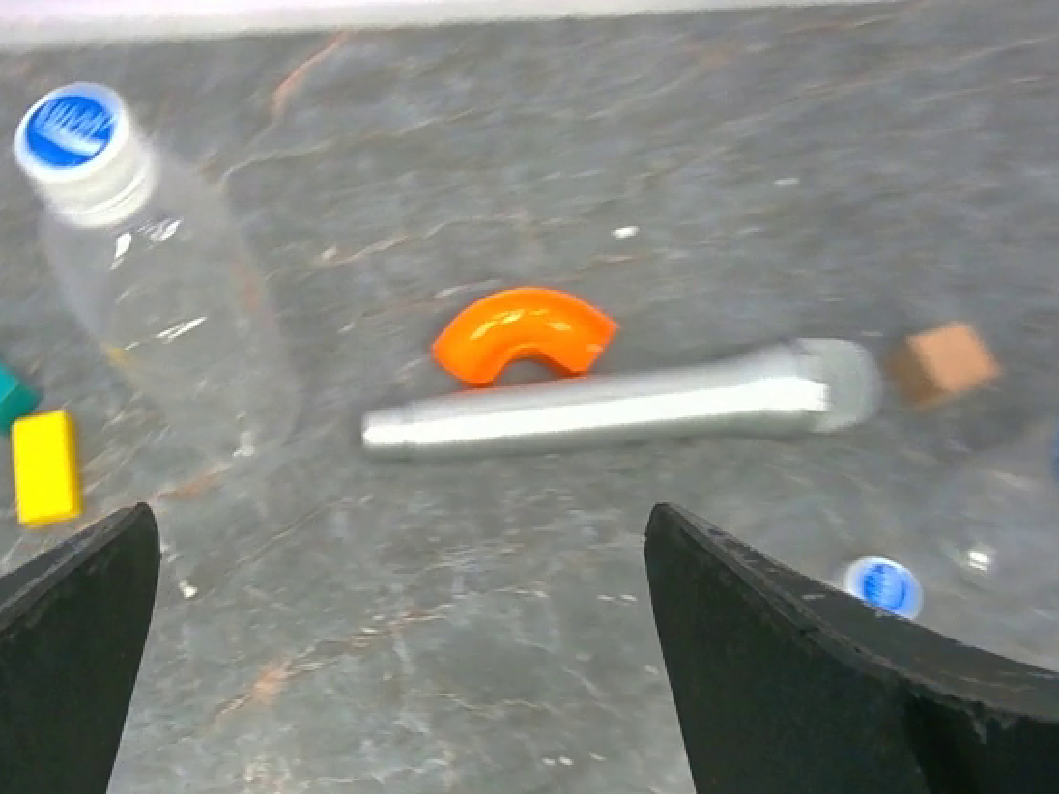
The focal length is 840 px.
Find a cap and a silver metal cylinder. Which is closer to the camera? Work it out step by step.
Cap: at (84, 155), depth: about 21.0 cm
Silver metal cylinder: at (801, 387), depth: about 37.1 cm
Compare the depths: 21.0 < 37.1
Answer: cap
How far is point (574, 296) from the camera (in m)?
0.43
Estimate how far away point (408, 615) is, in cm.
38.0
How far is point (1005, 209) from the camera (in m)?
0.45
